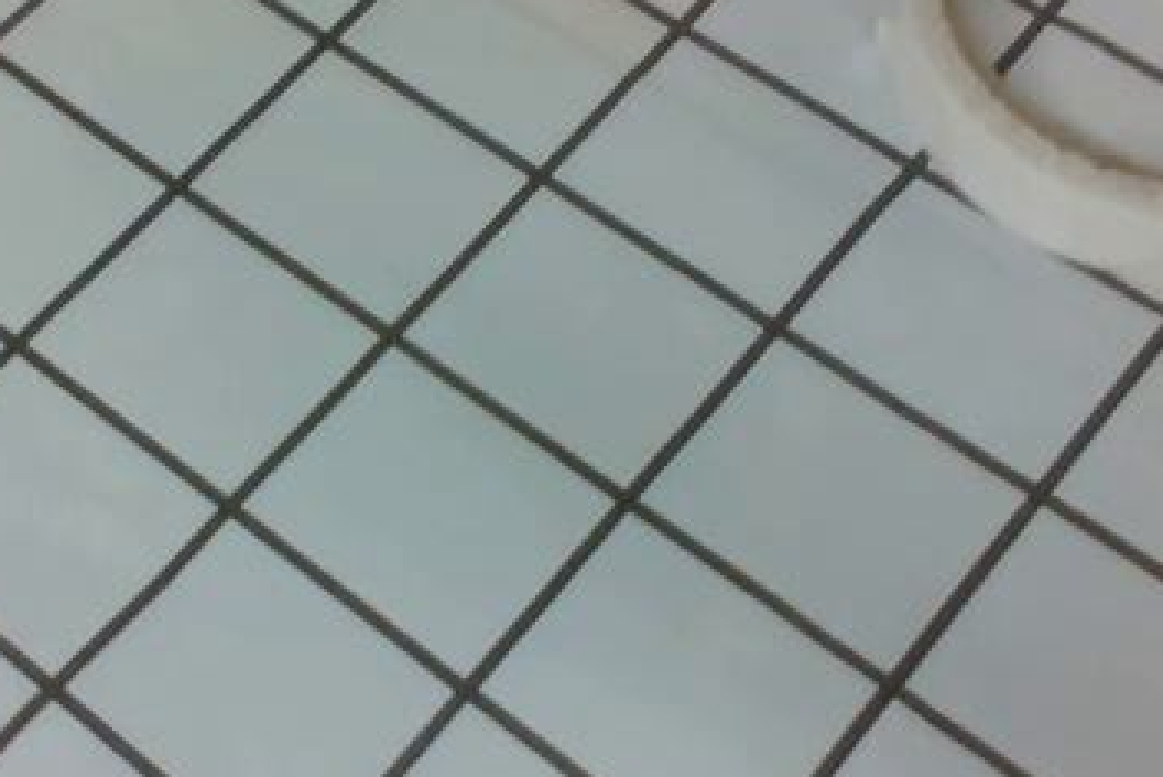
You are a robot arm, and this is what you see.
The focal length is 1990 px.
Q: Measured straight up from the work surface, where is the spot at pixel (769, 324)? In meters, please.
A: ~0.000 m
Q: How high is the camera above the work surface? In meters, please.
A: ~0.285 m
